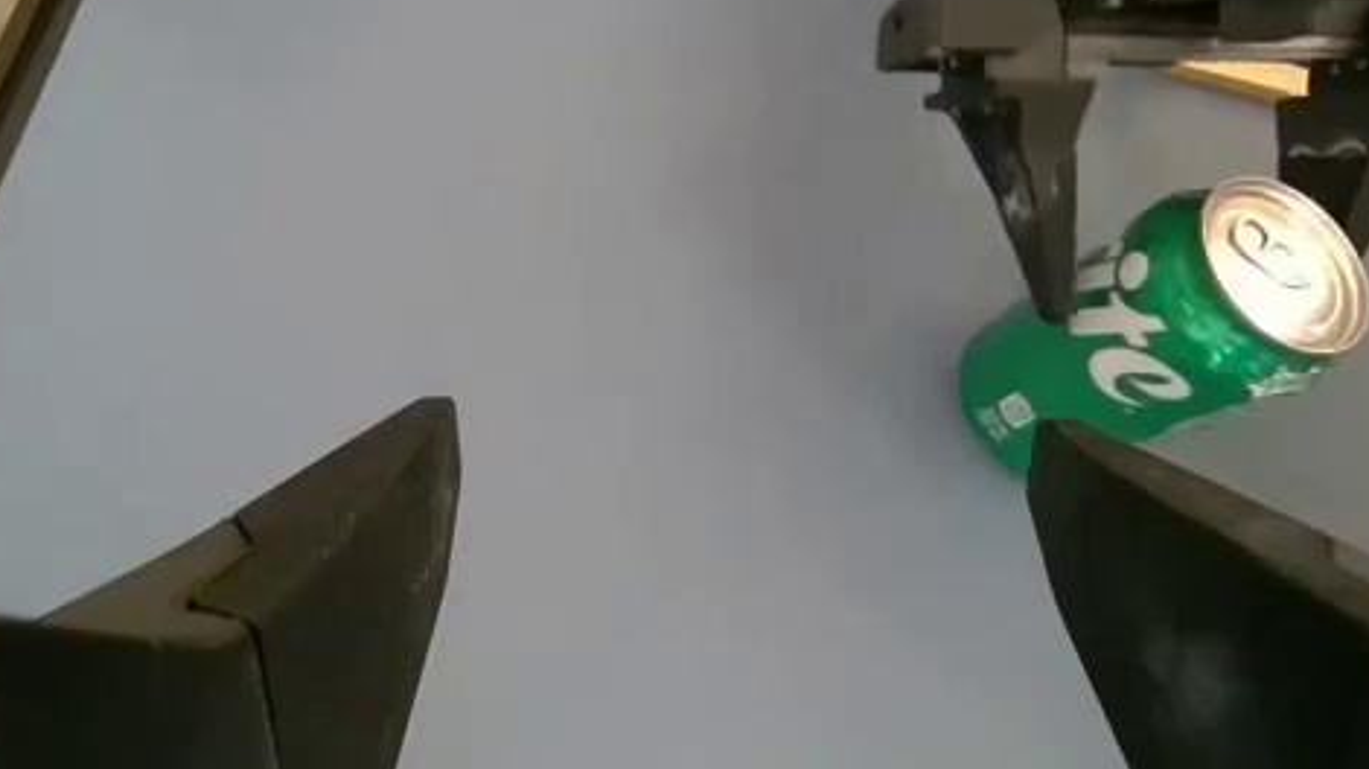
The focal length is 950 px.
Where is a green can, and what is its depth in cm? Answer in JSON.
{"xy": [1224, 295], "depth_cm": 25.0}
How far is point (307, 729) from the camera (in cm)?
6.9
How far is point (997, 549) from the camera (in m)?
0.337
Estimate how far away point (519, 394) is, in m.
0.313
